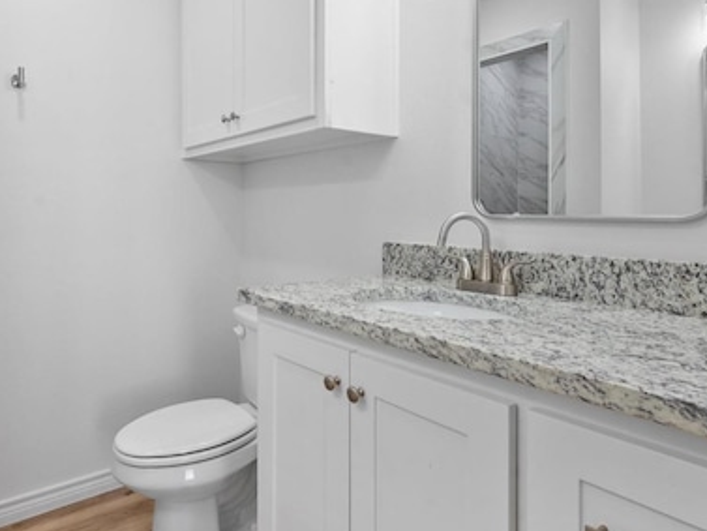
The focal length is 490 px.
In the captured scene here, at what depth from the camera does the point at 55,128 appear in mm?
1677

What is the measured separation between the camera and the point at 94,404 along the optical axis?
1890 mm

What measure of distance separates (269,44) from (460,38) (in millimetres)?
596

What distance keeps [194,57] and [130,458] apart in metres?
1.53

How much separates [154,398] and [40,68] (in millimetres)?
1423

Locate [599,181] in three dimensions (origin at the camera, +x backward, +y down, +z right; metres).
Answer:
(-1.24, -0.21, 0.56)

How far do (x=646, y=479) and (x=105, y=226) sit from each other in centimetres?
185

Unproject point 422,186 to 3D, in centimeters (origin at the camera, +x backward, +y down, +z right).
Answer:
(-157, -25, 20)

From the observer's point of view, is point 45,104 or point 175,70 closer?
point 45,104

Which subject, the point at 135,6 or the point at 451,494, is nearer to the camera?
the point at 451,494

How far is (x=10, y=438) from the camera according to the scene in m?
1.69

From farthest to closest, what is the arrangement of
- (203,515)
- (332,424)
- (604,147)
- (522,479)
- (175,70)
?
(175,70)
(203,515)
(604,147)
(332,424)
(522,479)

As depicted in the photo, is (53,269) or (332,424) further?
(53,269)

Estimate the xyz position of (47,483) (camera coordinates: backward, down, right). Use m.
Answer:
(-1.79, 0.83, -1.18)

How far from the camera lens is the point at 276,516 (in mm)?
1197

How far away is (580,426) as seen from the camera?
0.70m

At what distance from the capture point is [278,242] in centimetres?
210

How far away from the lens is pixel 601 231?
4.12ft

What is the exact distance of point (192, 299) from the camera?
2.16 metres

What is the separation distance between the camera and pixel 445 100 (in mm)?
1479

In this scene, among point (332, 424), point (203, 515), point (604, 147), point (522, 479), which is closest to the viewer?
point (522, 479)

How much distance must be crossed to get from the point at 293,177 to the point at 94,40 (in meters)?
0.97

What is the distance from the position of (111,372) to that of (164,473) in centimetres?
68
